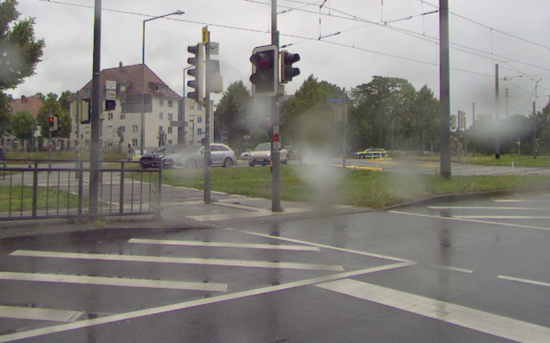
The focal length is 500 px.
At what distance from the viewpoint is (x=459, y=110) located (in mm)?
38205

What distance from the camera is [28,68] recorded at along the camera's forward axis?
2937cm

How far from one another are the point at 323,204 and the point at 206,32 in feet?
15.9

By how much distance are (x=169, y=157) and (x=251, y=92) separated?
52.5 feet

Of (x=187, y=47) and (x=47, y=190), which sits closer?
(x=187, y=47)

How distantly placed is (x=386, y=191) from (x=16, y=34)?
24.5 meters

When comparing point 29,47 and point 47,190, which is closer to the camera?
point 47,190

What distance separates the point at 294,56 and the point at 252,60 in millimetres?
806

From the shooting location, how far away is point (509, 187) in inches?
570

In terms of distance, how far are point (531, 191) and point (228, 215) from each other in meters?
9.37

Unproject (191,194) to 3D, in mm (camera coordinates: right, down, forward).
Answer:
(-2084, 565, 12515)

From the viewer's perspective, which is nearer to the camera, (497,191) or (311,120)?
(497,191)

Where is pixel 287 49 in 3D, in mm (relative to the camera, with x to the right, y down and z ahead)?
(237, -2328, 10055)

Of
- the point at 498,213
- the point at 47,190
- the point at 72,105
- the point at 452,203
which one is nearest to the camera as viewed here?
the point at 498,213

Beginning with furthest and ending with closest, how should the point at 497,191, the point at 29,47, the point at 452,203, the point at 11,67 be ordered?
the point at 11,67 → the point at 29,47 → the point at 497,191 → the point at 452,203

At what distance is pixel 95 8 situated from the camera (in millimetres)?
7510

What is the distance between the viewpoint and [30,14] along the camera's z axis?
27.9m

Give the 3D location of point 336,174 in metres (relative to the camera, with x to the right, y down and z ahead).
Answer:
(2.27, 0.10, 20.09)

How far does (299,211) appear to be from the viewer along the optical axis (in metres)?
9.82

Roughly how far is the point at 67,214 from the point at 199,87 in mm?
5358

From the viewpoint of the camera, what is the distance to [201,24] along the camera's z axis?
1198cm

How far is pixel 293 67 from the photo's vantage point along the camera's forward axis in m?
9.95

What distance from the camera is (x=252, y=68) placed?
10084 millimetres
